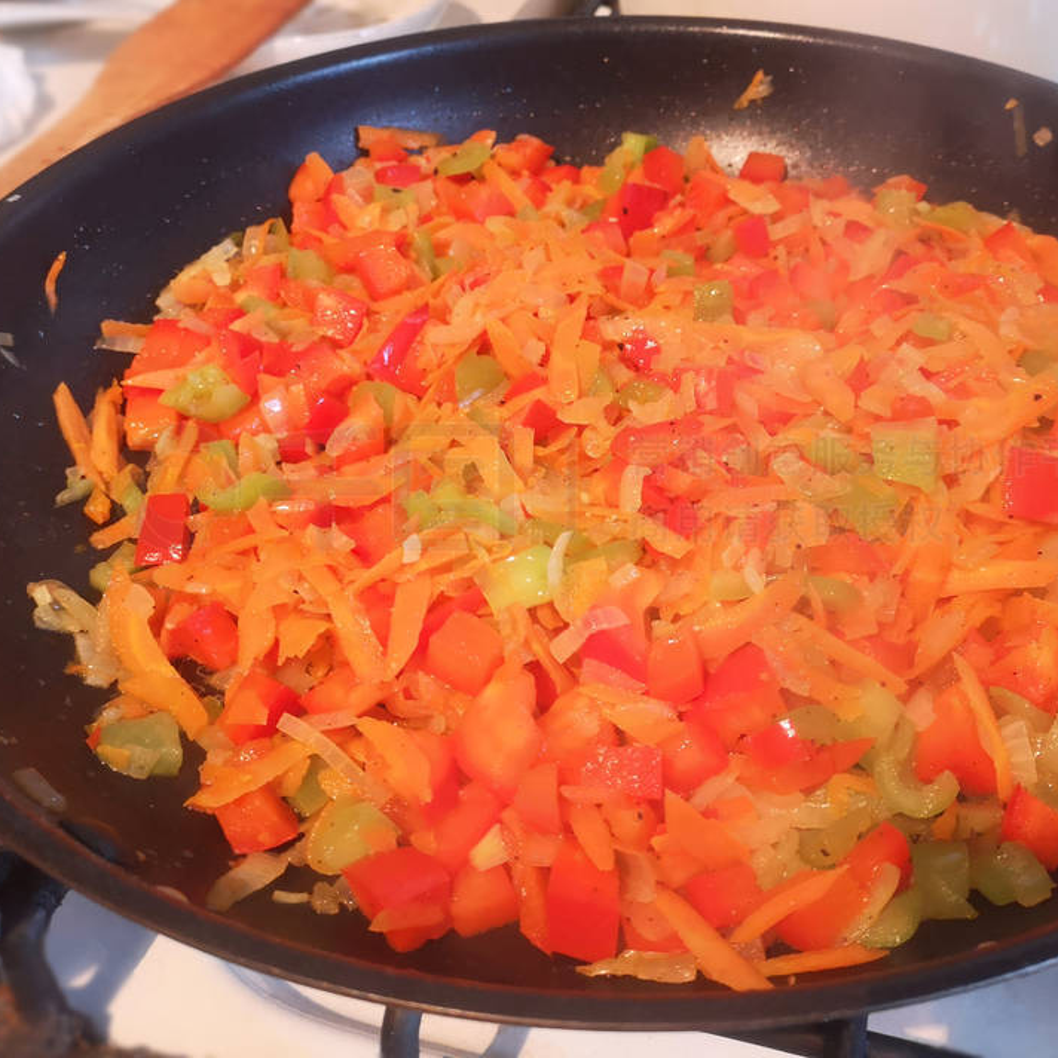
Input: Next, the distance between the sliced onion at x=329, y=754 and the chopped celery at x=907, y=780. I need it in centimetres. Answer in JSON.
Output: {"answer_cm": 10.2}
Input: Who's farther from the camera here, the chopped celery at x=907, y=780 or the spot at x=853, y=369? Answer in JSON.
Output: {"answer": "spot at x=853, y=369"}
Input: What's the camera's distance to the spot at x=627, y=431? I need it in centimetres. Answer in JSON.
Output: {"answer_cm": 29.2}
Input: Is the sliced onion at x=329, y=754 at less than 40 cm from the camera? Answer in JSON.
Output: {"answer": true}
